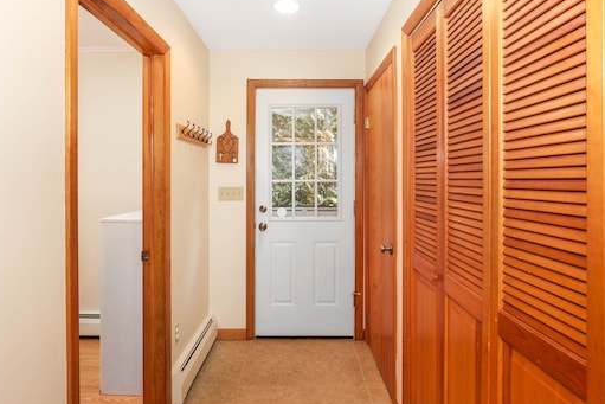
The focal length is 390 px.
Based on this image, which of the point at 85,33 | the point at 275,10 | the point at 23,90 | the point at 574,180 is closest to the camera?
the point at 574,180

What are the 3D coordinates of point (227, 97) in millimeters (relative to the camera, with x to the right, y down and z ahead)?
(-606, -843, 3160)

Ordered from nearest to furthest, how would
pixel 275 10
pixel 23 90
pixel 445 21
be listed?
pixel 23 90
pixel 445 21
pixel 275 10

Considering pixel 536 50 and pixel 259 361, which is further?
pixel 259 361

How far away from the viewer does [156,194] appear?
2102 mm

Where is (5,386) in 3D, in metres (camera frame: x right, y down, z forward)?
(-0.73, 0.46, 0.95)

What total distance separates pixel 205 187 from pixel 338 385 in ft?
5.59

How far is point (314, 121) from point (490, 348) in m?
2.37

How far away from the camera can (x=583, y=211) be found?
2.65ft

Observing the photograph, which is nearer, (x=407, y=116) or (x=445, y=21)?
(x=445, y=21)

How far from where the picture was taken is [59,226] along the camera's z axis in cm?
116

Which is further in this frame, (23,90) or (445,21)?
(445,21)

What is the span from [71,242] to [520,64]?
54.1 inches

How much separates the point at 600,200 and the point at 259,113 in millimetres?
2712

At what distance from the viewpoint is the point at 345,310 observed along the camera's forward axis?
3.25m

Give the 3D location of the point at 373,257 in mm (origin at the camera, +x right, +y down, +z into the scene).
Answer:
(531, 418, 2995)

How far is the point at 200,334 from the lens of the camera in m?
2.81

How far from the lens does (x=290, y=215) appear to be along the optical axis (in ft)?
10.6

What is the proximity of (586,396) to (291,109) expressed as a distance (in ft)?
9.02

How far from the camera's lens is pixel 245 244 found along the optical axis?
3.19 metres

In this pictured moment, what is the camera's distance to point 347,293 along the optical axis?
10.7 ft

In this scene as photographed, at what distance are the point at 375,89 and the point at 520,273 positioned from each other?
6.62ft

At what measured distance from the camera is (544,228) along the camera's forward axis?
0.93m
